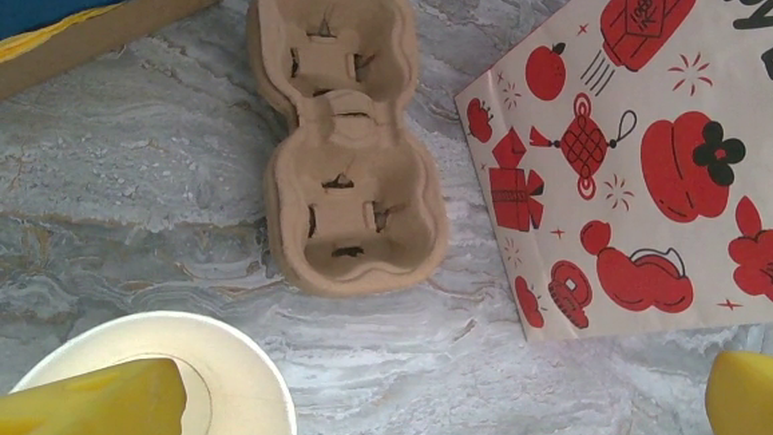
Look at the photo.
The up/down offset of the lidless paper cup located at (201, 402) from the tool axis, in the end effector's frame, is 0.14 m down.
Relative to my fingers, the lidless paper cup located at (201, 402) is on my left.
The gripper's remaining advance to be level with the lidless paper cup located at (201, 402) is 0.12 m.
